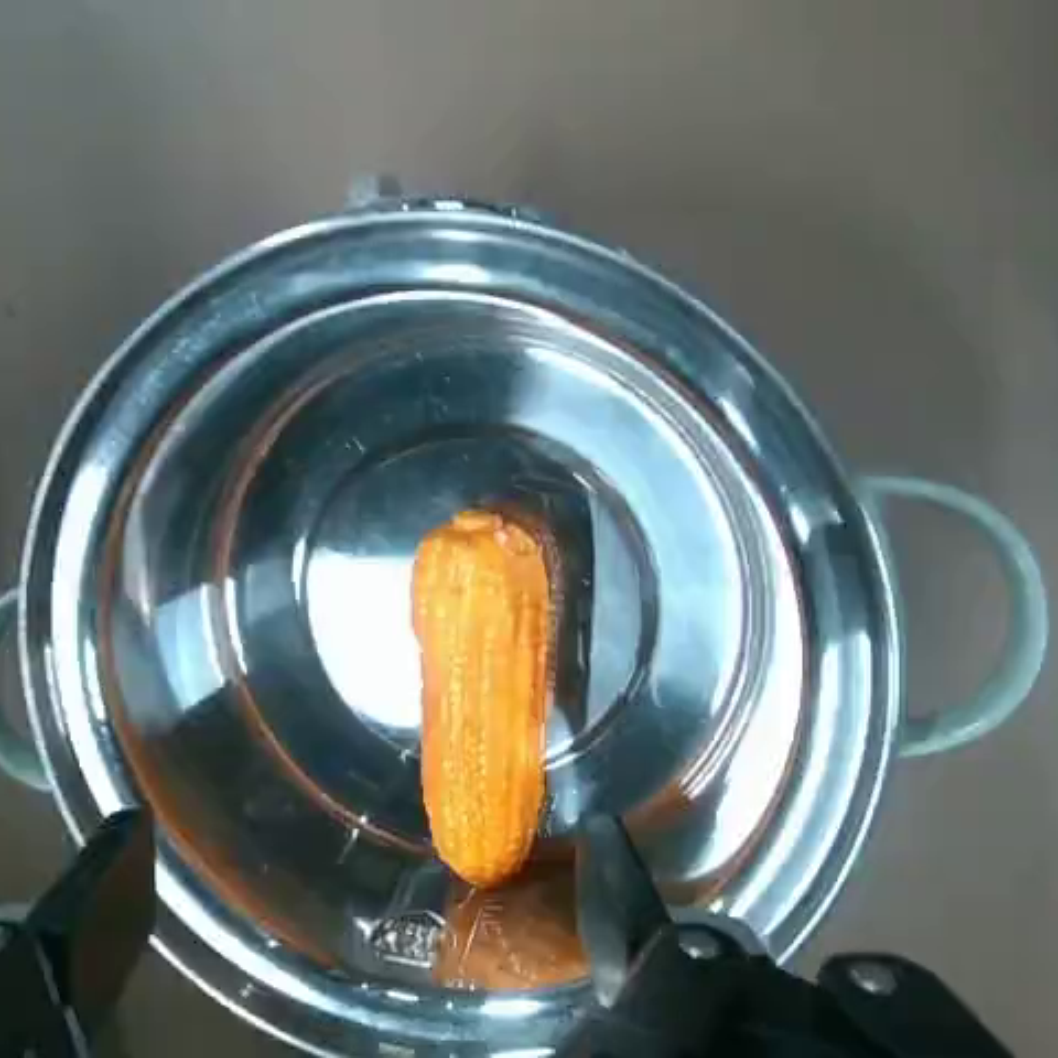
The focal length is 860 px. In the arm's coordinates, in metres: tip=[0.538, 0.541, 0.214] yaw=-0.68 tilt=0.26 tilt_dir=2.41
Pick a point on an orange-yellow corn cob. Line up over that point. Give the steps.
Orange-yellow corn cob: at (486, 695)
Spot straight below the gripper: (489, 666)
Offset right in the picture: about -0.002 m
Offset up in the picture: about -0.009 m
Picture right, in the arm's axes = (cos(yaw), sin(yaw)) = (cos(-0.68), sin(-0.68)) = (0.778, -0.629)
Picture up, in the arm's axes = (-sin(yaw), cos(yaw)) = (0.629, 0.778)
Move = offset right * picture right + offset up * picture up = -0.002 * (0.778, -0.629) + (-0.009) * (0.629, 0.778) = (-0.007, -0.006) m
Target = tip + move = (0.538, 0.541) + (-0.007, -0.006) = (0.531, 0.535) m
Length of the move = sqrt((-0.007)^2 + (-0.006)^2) = 0.009 m
Already lined up (within 0.02 m)? 0.009 < 0.02, so yes
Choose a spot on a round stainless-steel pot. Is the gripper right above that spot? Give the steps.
Round stainless-steel pot: at (62, 578)
Spot straight below the gripper: (489, 666)
Offset right in the picture: about -0.120 m
Offset up in the picture: about 0.031 m
Picture right, in the arm's axes = (cos(yaw), sin(yaw)) = (cos(-0.68), sin(-0.68)) = (0.778, -0.629)
Picture up, in the arm's axes = (-sin(yaw), cos(yaw)) = (0.629, 0.778)
Move = offset right * picture right + offset up * picture up = -0.120 * (0.778, -0.629) + 0.031 * (0.629, 0.778) = (-0.074, 0.100) m
Target = tip + move = (0.538, 0.541) + (-0.074, 0.100) = (0.464, 0.641) m
Length of the move = sqrt((-0.074)^2 + 0.100^2) = 0.124 m
Lined up (within 0.02 m)? 0.124 >= 0.02, so no
